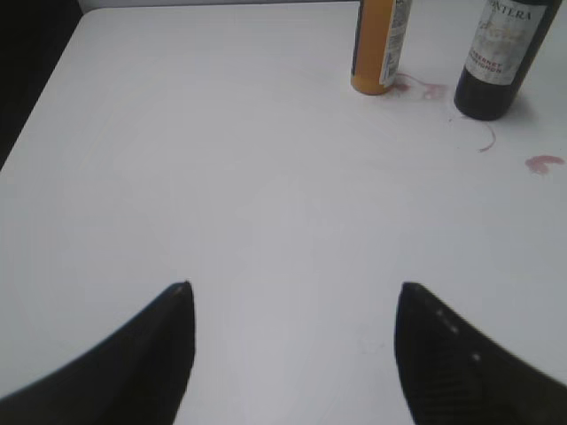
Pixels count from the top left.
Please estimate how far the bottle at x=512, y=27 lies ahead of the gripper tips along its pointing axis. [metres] 0.312
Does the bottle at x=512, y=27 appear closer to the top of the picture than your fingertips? yes
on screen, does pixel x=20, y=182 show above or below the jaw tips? above
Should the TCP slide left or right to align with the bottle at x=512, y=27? right
